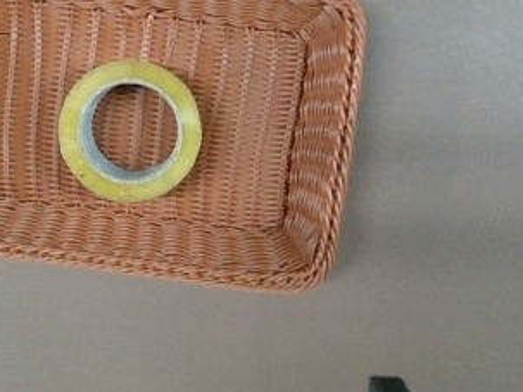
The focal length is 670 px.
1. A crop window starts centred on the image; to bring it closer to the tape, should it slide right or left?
Left.
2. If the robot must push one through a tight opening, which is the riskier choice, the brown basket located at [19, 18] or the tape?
The brown basket.
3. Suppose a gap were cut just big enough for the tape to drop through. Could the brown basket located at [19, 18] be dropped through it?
No.
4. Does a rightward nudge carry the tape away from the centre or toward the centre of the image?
Toward the centre.
